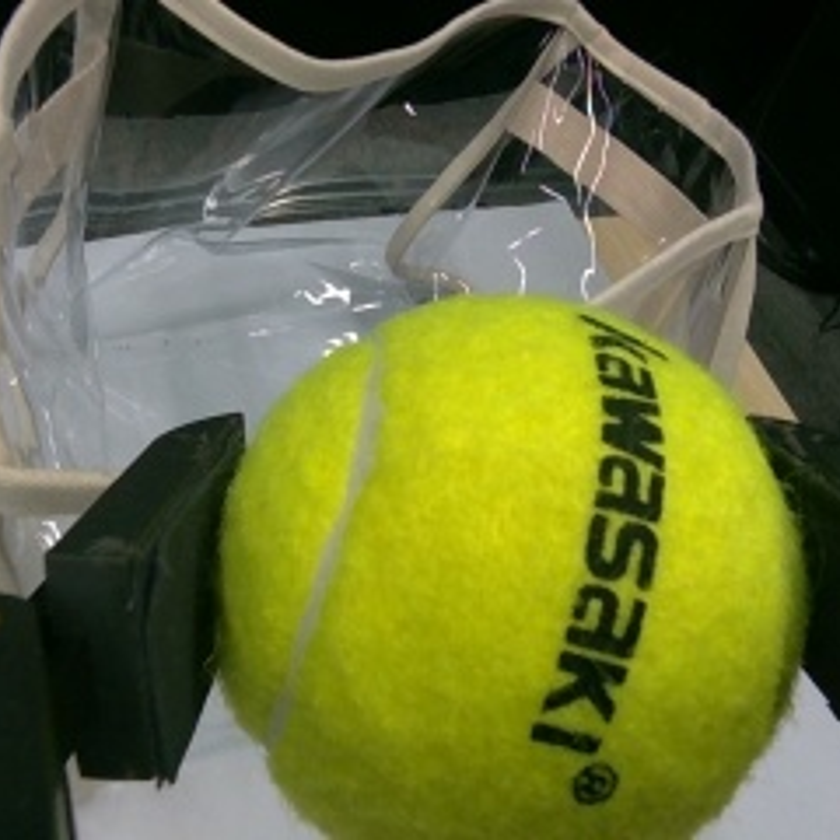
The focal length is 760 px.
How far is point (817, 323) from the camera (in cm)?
152.5
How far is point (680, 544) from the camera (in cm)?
6.8
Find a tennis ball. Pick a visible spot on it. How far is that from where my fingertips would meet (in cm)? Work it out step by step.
Where the fingertips would meet: pixel (488, 477), depth ≈ 11.2 cm
Tennis ball: pixel (516, 603), depth ≈ 6.5 cm
Ahead = object depth - fingertip depth = 6.5 - 11.2 = -4.7 cm
Right of the fingertips ≈ -0.1 cm
Down from the fingertips ≈ 0.7 cm
Straight-line distance = √(ahead² + right² + down²) = √((-4.7)² + (-0.1)² + 0.7²) = 4.8 cm
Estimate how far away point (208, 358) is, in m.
0.388
